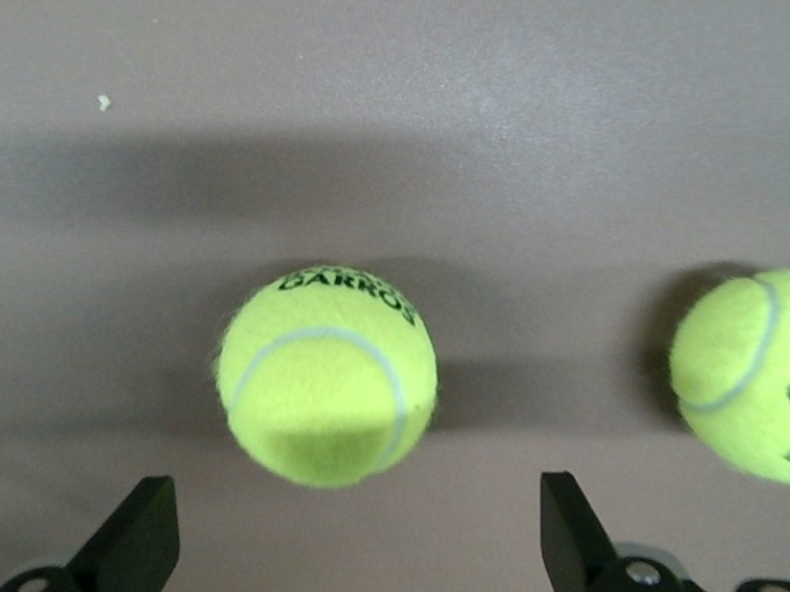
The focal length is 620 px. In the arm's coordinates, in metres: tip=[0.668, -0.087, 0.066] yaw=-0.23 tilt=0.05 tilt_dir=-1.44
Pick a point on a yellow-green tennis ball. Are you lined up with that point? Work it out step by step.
Yellow-green tennis ball: pixel (789, 367)
Spot straight below the gripper: (360, 466)
Gap right in the picture ≈ 0.123 m
Gap up in the picture ≈ 0.026 m
Picture right, in the arm's axes = (cos(yaw), sin(yaw)) = (cos(-0.23), sin(-0.23)) = (0.974, -0.228)
Picture up, in the arm's axes = (-sin(yaw), cos(yaw)) = (0.228, 0.974)
Move = gap right × picture right + gap up × picture up = 0.123 × (0.974, -0.228) + 0.026 × (0.228, 0.974) = (0.126, -0.003) m
New position = tip + move = (0.668, -0.087) + (0.126, -0.003) = (0.794, -0.090) m
Distance to move = √(0.126² + (-0.003)²) = 0.126 m
Lined up (within 0.02 m)? 0.126 ≥ 0.02, so no
